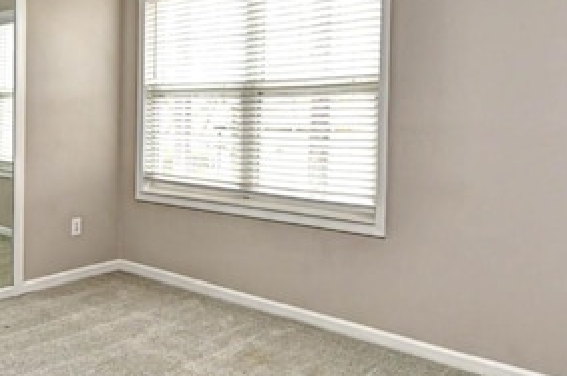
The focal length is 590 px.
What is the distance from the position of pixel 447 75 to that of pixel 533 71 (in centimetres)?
38

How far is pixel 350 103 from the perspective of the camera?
346 cm

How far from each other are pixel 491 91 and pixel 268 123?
50.8 inches

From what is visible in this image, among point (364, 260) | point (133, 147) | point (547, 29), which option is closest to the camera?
point (547, 29)

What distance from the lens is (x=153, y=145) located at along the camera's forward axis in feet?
14.3

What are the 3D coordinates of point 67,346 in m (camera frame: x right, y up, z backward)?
(-1.17, -0.86, -3.14)

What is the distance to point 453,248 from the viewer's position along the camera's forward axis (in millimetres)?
3302

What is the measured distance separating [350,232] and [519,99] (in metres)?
1.12

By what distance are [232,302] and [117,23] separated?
2.27 metres

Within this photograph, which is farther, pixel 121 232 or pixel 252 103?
pixel 121 232

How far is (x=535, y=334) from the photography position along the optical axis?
315 centimetres

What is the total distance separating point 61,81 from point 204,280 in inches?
69.0

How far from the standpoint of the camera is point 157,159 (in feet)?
14.3

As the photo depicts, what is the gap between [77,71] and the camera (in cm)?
410

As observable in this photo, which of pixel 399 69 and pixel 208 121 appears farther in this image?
pixel 208 121

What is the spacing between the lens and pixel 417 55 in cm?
327

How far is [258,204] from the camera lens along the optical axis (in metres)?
3.88

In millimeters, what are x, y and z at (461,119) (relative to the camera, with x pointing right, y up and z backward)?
(867, 365, -3206)

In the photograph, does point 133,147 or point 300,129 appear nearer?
point 300,129

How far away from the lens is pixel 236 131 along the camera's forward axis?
3950 millimetres

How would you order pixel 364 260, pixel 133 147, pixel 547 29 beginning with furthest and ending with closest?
pixel 133 147 > pixel 364 260 > pixel 547 29

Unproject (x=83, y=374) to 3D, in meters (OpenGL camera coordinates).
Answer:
(-0.98, -0.90, -2.84)

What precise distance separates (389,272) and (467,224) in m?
0.50
